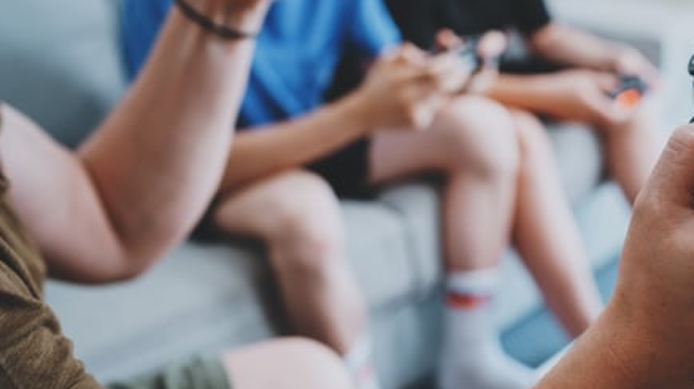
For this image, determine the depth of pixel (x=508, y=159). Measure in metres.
It's roughly 1.85 metres from the lens.
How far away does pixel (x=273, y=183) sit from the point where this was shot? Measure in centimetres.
Looks like 170 centimetres.
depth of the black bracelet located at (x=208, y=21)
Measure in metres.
Somewhere near 1.21 metres.
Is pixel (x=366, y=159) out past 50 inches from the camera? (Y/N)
Y
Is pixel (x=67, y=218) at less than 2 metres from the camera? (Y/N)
Y
